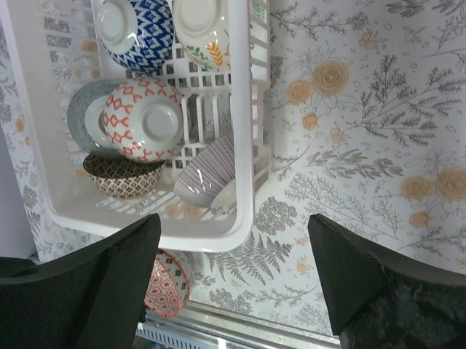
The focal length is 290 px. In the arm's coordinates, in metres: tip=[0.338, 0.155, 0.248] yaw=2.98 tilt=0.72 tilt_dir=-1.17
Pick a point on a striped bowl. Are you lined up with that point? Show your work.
Striped bowl: pixel (211, 174)
Spot straight below the gripper: (318, 143)
Gap right in the image: about -0.090 m
Gap up in the image: about -0.022 m
Image right, in the arm's axes = (cos(yaw), sin(yaw)) = (cos(2.98), sin(2.98)) = (-0.987, 0.161)
Image up, in the arm's axes = (-sin(yaw), cos(yaw)) = (-0.161, -0.987)
Move = gap right * image right + gap up * image up = -0.090 * (-0.987, 0.161) + (-0.022) * (-0.161, -0.987) = (0.092, 0.007) m
New position = tip + move = (0.338, 0.155) + (0.092, 0.007) = (0.430, 0.162) m
Length of the move = sqrt(0.092^2 + 0.007^2) = 0.092 m
Lined up (within 0.02 m)? 0.092 >= 0.02, so no
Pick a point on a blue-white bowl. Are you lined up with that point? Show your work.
Blue-white bowl: pixel (142, 33)
Spot straight below the gripper: (318, 143)
Gap right in the image: about -0.222 m
Gap up in the image: about 0.139 m
Image right, in the arm's axes = (cos(yaw), sin(yaw)) = (cos(2.98), sin(2.98)) = (-0.987, 0.161)
Image up, in the arm's axes = (-sin(yaw), cos(yaw)) = (-0.161, -0.987)
Move = gap right * image right + gap up * image up = -0.222 * (-0.987, 0.161) + 0.139 * (-0.161, -0.987) = (0.197, -0.173) m
New position = tip + move = (0.338, 0.155) + (0.197, -0.173) = (0.535, -0.018) m
Length of the move = sqrt(0.197^2 + (-0.173)^2) = 0.262 m
Lined up (within 0.02 m)? 0.262 >= 0.02, so no
